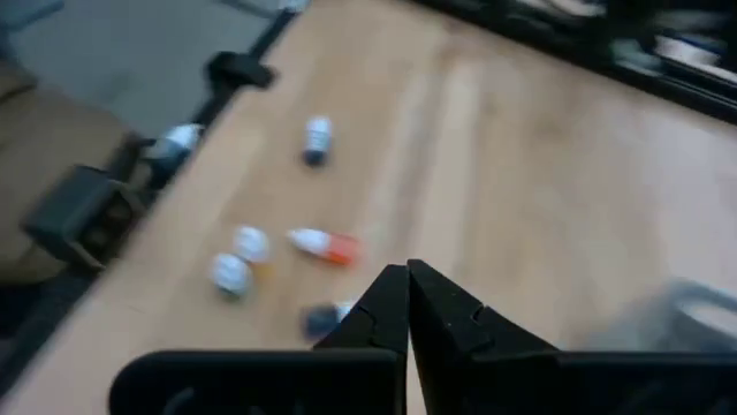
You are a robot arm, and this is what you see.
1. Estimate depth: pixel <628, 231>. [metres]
0.350 metres
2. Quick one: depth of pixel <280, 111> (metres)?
0.334 metres
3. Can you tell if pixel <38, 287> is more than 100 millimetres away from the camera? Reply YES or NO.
YES
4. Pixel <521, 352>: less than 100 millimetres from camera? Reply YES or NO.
YES
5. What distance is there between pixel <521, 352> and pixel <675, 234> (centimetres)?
41.2 centimetres
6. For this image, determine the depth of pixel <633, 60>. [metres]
0.479 metres
